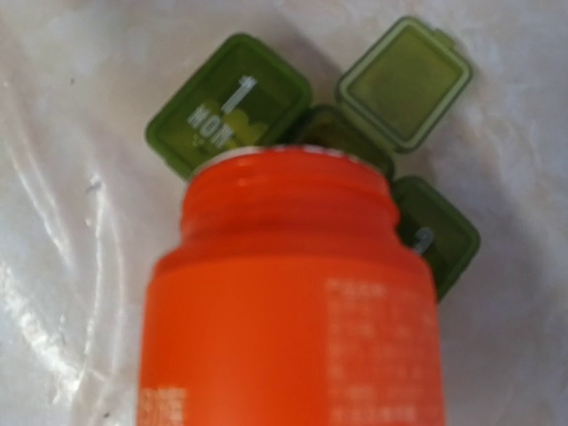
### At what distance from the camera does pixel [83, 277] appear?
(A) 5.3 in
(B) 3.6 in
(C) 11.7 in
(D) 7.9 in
A

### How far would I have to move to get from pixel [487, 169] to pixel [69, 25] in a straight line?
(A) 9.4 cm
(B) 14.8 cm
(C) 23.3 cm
B

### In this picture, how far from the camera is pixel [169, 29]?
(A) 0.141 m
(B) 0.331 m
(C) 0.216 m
A

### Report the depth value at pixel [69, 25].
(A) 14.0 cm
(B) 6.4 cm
A

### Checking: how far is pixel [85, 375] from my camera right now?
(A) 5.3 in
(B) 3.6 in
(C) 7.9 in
A

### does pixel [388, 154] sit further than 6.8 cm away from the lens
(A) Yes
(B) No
A

